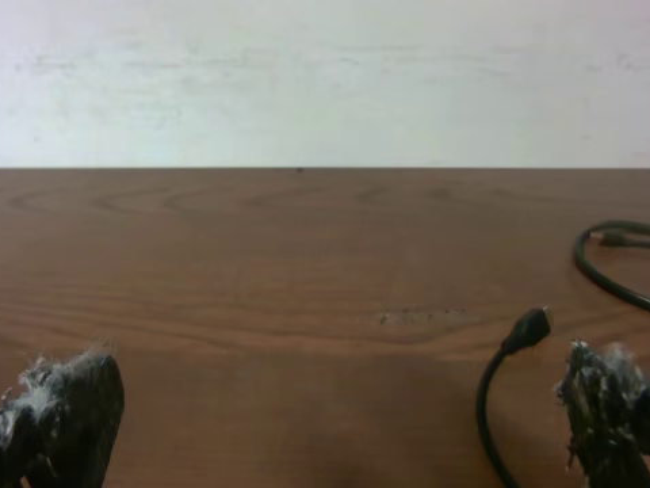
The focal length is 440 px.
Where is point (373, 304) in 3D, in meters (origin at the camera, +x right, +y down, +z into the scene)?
(0.041, 0.051, 0.372)

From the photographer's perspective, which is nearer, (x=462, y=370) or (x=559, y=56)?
(x=462, y=370)

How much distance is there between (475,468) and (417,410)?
0.048 metres

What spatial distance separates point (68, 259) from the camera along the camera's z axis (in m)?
0.447

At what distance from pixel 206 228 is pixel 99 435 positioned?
41.6cm

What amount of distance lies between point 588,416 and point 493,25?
534mm

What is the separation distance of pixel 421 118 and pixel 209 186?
0.960ft

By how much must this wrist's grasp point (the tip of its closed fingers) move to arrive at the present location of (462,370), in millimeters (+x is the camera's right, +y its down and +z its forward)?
(96, 55, 214)

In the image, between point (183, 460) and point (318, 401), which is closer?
point (183, 460)

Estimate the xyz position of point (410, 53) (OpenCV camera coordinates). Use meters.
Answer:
(0.105, -0.232, 0.531)

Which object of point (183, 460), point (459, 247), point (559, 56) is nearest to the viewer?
point (183, 460)

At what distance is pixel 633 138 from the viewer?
56.2cm

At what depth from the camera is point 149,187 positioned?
1.919 feet

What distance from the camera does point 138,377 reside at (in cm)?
31.5

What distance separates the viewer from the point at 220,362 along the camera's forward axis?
0.325 metres

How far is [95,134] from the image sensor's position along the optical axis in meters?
0.621

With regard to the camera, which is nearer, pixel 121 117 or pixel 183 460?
pixel 183 460

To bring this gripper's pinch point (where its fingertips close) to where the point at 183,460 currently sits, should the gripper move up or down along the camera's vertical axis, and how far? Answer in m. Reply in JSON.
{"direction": "down", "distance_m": 0.094}

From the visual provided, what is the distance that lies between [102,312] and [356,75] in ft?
1.293

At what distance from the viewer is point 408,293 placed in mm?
383

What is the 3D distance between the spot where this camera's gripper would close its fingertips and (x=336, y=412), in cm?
20.3

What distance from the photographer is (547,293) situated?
0.375 m

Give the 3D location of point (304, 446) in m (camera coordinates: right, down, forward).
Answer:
(-0.013, 0.122, 0.265)

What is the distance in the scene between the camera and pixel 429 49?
52.7 centimetres

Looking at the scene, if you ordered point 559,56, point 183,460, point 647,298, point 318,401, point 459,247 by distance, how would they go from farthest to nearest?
1. point 559,56
2. point 459,247
3. point 647,298
4. point 318,401
5. point 183,460

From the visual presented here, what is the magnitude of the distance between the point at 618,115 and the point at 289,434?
22.06 inches

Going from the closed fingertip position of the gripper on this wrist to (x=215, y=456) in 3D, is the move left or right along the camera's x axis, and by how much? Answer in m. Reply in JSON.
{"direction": "left", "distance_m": 0.067}
